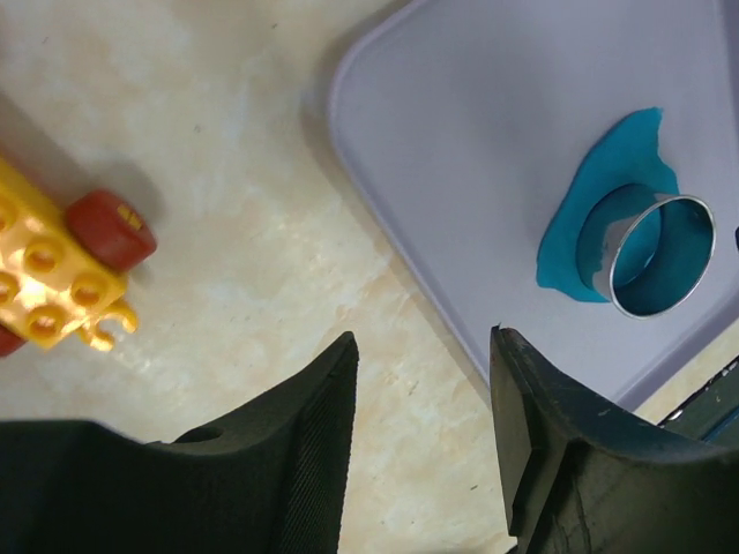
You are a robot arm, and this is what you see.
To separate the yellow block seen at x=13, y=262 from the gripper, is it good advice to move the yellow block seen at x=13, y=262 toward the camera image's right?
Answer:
no
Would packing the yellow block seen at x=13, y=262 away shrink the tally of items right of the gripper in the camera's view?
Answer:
no
